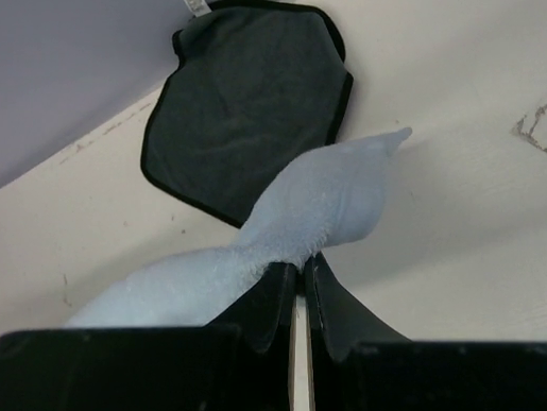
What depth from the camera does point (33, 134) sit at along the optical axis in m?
0.66

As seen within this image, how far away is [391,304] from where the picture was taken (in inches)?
18.24

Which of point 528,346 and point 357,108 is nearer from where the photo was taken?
point 528,346

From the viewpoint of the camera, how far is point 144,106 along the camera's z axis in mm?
621

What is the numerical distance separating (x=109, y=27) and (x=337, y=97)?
27.4cm

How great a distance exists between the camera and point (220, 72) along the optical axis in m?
0.55

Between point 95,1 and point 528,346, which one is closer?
point 528,346

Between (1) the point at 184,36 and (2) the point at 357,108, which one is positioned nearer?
(2) the point at 357,108

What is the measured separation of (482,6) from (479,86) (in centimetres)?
8.3

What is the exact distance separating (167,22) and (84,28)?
9.3cm

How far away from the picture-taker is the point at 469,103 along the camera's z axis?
42.2 cm

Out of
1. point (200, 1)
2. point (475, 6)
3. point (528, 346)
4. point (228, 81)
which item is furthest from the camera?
point (228, 81)

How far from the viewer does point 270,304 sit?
8.9 cm

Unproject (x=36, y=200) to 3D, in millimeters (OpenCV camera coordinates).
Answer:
(-400, -9, 733)

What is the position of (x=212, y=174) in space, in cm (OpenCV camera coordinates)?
(-7.9, -4.1, 56.2)

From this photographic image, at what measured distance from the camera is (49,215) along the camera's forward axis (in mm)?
719

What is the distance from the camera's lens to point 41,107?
0.60 metres

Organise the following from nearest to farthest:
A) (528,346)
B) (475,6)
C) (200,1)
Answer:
(528,346)
(475,6)
(200,1)

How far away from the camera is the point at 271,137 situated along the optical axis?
522 mm

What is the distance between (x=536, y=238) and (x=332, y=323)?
0.41m

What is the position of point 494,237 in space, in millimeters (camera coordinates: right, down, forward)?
(228, 33, 413)

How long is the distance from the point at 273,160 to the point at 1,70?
33.2 cm

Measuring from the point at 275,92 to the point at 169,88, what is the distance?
0.17m
